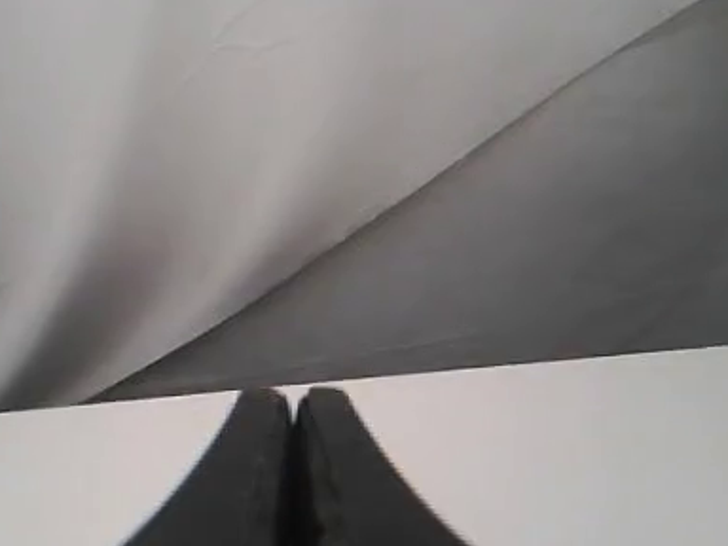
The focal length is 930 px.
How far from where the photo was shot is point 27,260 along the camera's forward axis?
3.293 feet

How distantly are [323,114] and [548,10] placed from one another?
0.220 metres

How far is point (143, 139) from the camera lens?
903 mm

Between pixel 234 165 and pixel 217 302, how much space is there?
6.58 inches

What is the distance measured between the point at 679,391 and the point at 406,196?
0.358 meters

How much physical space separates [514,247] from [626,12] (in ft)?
0.833

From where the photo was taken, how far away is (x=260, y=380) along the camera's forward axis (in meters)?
1.091

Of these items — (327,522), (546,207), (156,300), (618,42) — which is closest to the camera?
(327,522)

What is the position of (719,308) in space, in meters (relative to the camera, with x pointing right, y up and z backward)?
(0.338, -0.033, -0.938)

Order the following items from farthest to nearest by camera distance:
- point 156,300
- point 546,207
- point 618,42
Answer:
point 156,300, point 546,207, point 618,42

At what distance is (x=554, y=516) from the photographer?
0.579m

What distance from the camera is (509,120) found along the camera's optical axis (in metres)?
0.851

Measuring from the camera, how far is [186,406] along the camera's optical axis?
2.610 ft

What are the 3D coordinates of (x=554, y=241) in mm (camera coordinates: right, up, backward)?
(183, 31, -925)

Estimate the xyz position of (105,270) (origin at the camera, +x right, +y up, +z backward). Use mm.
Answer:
(-280, 3, -992)

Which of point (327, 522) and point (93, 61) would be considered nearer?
point (327, 522)

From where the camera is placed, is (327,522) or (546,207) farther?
(546,207)

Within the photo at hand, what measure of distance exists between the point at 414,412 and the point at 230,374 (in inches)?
17.16

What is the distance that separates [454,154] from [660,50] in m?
0.194

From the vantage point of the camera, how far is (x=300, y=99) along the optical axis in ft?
2.860

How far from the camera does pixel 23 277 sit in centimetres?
101.5

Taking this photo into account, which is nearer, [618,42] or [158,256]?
[618,42]

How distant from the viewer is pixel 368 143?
88.8 centimetres
